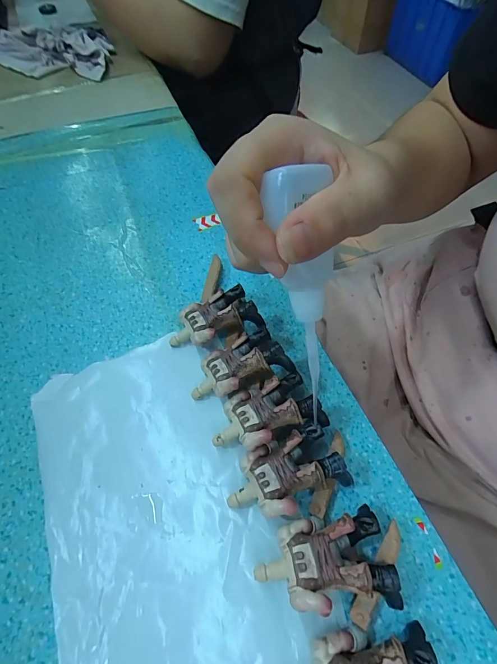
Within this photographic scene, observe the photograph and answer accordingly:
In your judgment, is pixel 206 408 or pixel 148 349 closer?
pixel 206 408

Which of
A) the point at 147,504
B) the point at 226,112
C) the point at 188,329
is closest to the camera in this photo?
the point at 147,504

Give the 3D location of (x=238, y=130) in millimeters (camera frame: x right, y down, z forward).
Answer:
(-19, -364, 615)

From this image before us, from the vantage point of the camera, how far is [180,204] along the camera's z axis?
30.7 cm

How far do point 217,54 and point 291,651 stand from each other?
61.0 cm

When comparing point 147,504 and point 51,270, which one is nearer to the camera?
point 147,504

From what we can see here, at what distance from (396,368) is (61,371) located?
1.021ft

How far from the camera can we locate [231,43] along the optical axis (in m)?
0.471

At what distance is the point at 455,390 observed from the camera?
11.85 inches

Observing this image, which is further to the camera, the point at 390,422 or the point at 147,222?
the point at 390,422

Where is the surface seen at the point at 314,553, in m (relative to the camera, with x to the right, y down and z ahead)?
(0.030, 0.098, 0.152)

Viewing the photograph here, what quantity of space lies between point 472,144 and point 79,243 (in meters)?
0.335

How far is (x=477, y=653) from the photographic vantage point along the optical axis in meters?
0.146

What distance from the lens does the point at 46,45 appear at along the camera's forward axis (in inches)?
16.90

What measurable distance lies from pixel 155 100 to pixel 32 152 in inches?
7.21

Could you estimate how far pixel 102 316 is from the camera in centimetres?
24.3

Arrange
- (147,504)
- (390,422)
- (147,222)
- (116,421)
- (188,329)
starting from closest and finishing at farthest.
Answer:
1. (147,504)
2. (116,421)
3. (188,329)
4. (147,222)
5. (390,422)

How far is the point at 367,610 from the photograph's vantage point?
15.0cm

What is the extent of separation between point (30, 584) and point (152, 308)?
0.539 ft

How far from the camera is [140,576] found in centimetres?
16.1

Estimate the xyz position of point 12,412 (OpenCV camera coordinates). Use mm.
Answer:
(-141, 48, 205)

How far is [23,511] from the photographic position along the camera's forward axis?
0.176 meters

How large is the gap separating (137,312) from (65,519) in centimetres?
13.2
